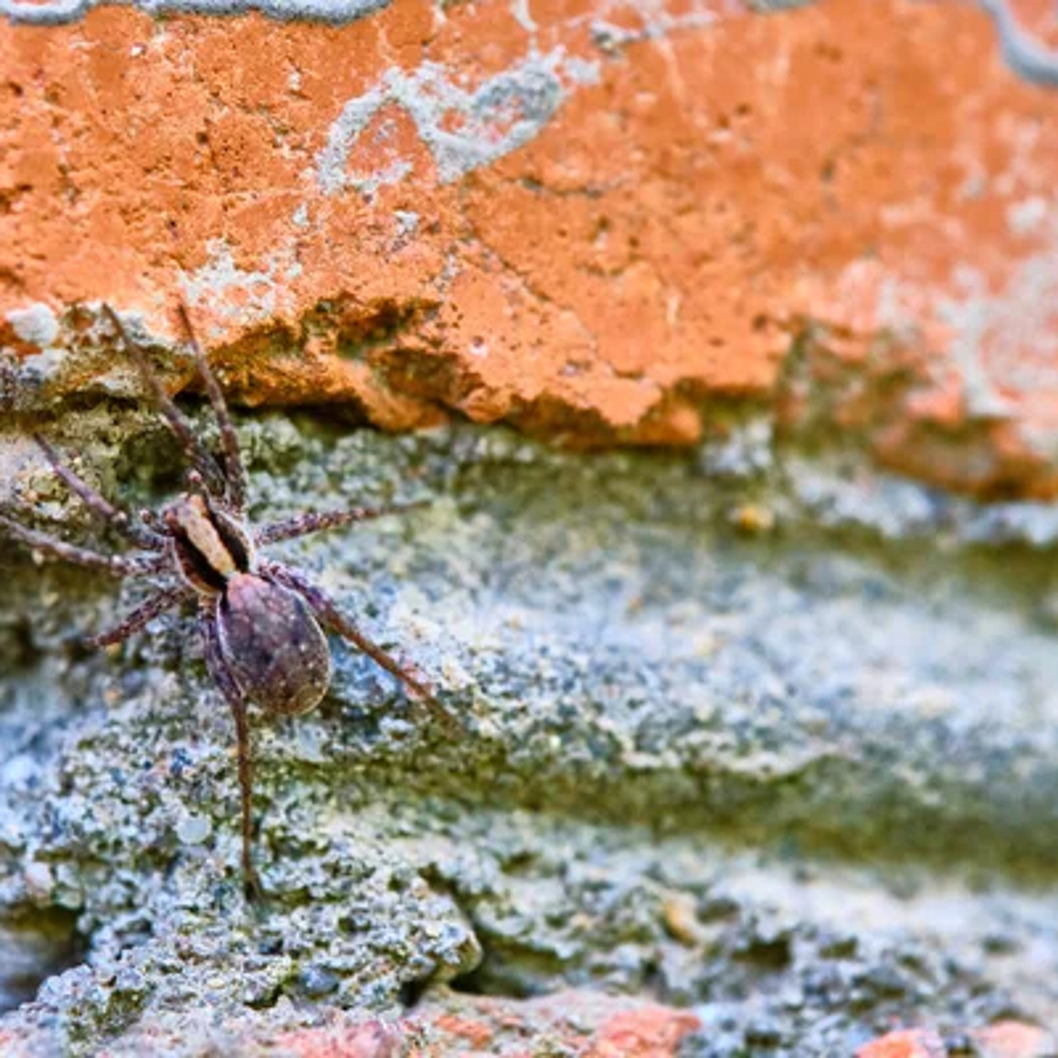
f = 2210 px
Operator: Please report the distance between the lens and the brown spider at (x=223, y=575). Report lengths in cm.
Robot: 10.4 cm
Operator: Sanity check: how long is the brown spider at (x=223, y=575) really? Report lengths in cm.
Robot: 2.8 cm
